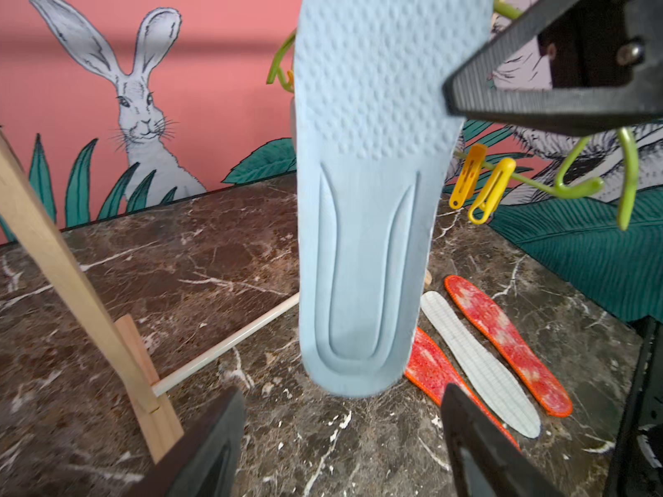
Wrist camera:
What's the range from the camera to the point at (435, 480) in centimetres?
I'd say 31.4 cm.

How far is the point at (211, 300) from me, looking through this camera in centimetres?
Looks like 41.6 cm.

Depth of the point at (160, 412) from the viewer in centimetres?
Estimated at 30.5 cm.

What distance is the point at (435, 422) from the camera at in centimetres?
It's 35.5 cm away.

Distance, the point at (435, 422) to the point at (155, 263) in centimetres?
It's about 45.1 cm.

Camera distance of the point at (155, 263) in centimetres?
About 43.9 cm from the camera.

